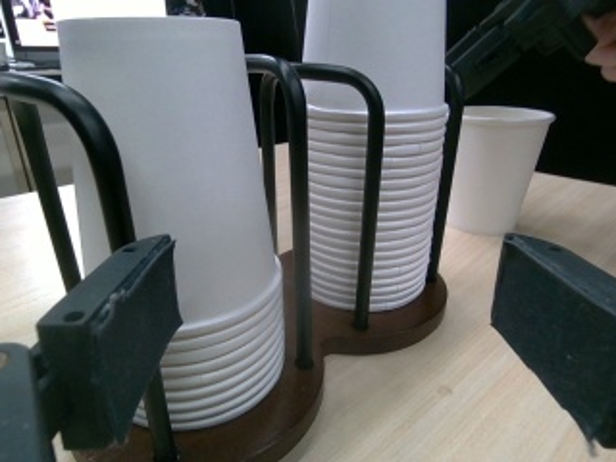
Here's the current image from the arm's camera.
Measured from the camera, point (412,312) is 0.21 m away.
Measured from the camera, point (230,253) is 0.13 m away.
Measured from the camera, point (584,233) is 0.33 m away.
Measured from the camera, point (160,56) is 0.11 m away.
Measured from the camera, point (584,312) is 0.07 m away.
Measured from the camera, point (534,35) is 0.24 m away.
